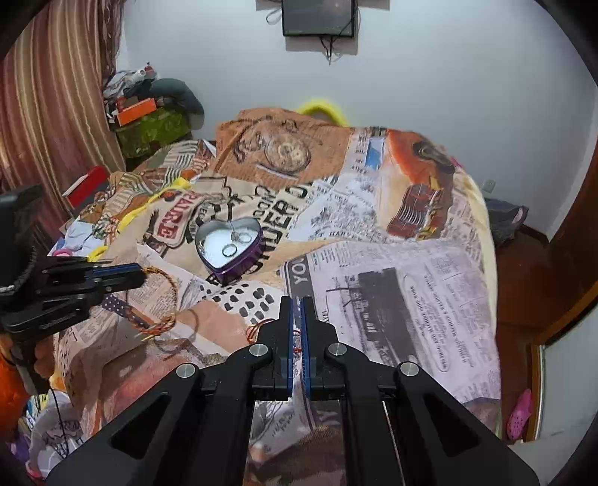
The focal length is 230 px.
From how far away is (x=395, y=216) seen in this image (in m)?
0.398

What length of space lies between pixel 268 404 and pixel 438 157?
2.244ft

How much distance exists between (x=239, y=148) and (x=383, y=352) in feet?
1.877

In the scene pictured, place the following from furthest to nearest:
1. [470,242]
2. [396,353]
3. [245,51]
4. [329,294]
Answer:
[245,51] → [470,242] → [329,294] → [396,353]

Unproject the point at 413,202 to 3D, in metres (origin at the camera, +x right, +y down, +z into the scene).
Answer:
(0.262, -0.095, 0.440)

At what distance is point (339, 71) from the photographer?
100.3 centimetres

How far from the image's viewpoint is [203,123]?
1.524 metres

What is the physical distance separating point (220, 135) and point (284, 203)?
15.29 inches

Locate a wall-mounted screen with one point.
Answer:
(318,16)

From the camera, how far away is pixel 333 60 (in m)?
0.962

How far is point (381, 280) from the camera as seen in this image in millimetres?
262

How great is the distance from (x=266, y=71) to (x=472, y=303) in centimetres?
150.8

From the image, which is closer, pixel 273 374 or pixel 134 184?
pixel 273 374

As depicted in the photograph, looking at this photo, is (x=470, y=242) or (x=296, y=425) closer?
(x=296, y=425)

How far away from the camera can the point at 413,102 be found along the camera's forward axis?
981 mm

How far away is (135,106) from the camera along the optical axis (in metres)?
1.017

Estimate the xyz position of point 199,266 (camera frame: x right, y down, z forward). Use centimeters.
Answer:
(-13.8, 2.9, 32.5)

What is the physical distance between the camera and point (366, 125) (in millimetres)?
1199
